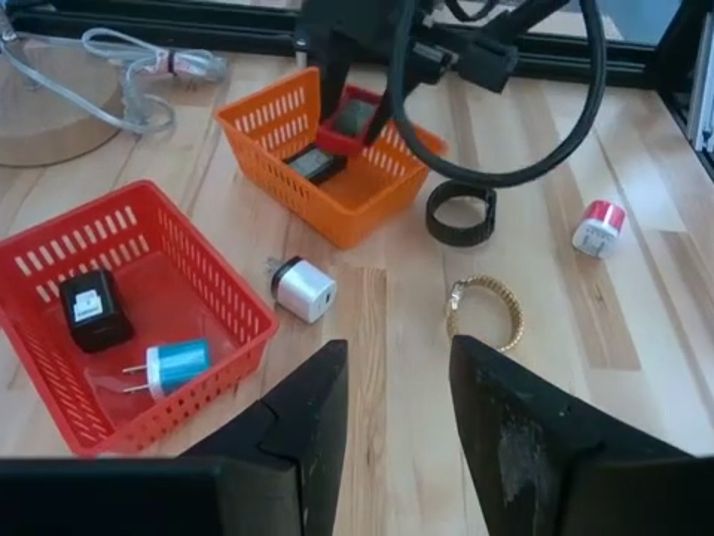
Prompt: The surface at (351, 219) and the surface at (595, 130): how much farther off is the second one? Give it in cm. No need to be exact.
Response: About 17 cm

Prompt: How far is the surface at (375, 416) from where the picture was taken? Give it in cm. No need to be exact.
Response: About 29 cm

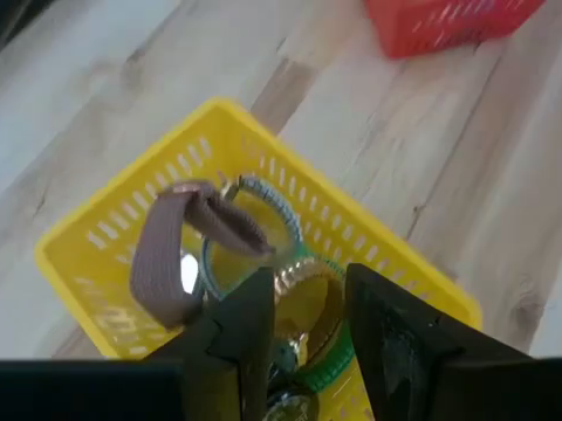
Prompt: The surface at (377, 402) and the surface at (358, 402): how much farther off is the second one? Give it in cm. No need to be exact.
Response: About 9 cm

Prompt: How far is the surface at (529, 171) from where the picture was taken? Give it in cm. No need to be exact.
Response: About 22 cm

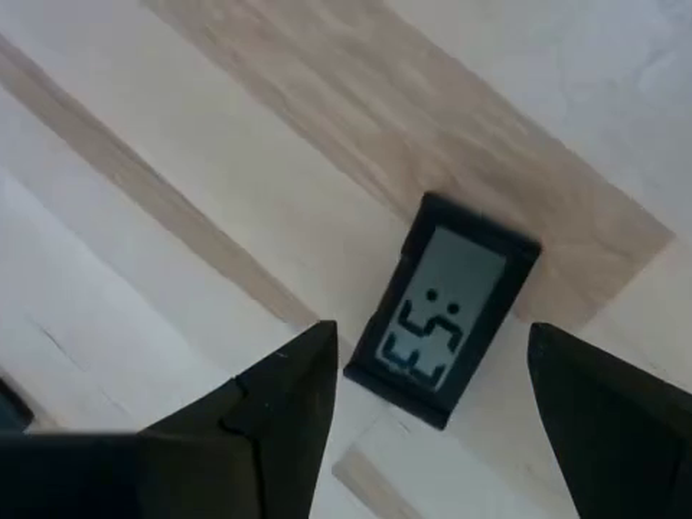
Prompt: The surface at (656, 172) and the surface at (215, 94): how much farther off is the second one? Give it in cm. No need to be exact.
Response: About 4 cm

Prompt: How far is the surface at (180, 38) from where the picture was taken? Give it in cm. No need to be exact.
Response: About 16 cm

